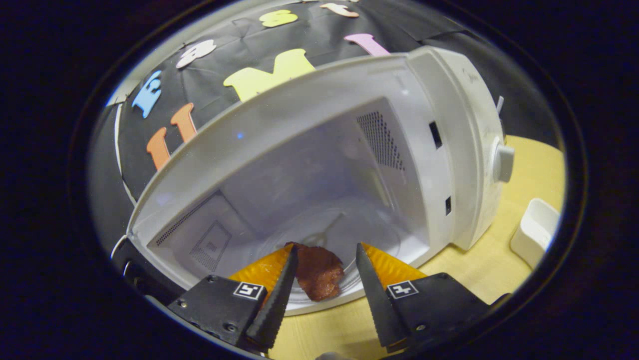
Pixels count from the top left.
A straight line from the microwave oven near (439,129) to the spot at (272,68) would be 65.2 centimeters long.
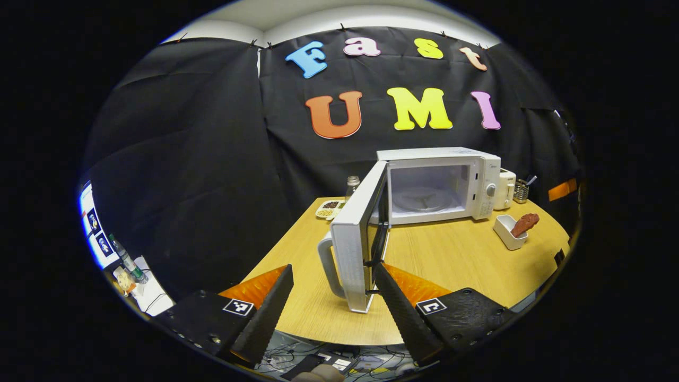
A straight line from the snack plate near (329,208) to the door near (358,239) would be 55.2 centimeters long.
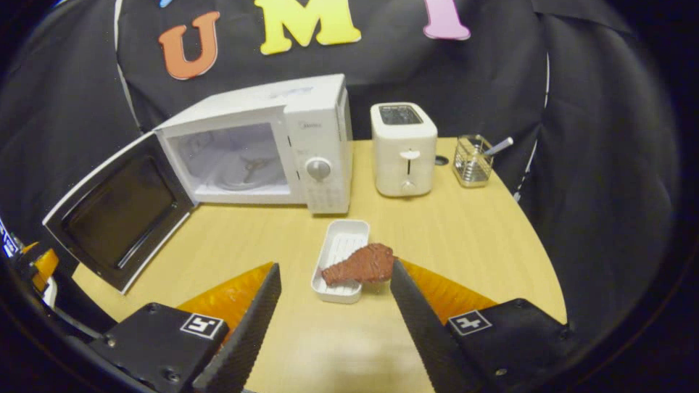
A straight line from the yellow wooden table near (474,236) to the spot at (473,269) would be 8.2 centimeters long.
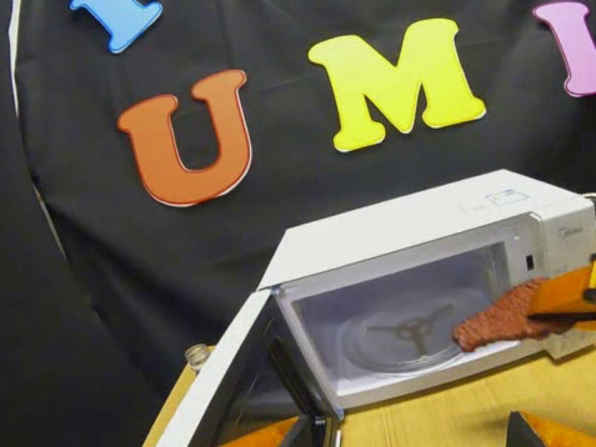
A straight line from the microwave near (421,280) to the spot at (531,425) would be 54.5 centimeters long.
